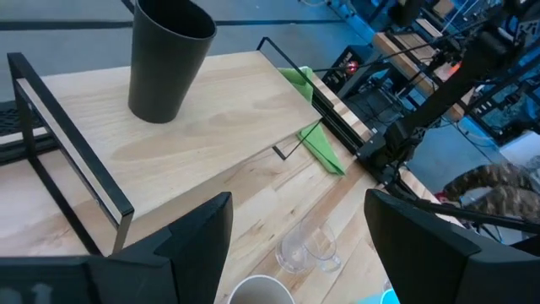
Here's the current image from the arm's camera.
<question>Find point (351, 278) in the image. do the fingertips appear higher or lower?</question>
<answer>The fingertips are higher in the image.</answer>
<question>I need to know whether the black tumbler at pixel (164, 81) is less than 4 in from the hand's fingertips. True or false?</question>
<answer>false</answer>
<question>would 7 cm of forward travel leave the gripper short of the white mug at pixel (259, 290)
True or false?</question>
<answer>true</answer>
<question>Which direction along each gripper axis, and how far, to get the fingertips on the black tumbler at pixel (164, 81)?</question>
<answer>The hand-frame displacement from the fingertips to the black tumbler at pixel (164, 81) is 4.9 in left, 1.2 in up and 7.7 in forward.</answer>
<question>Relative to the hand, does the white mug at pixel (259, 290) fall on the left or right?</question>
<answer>To center on the white mug at pixel (259, 290), the arm must translate left.</answer>
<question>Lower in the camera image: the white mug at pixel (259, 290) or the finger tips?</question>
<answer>In the camera image, the white mug at pixel (259, 290) appears lower than the finger tips.</answer>
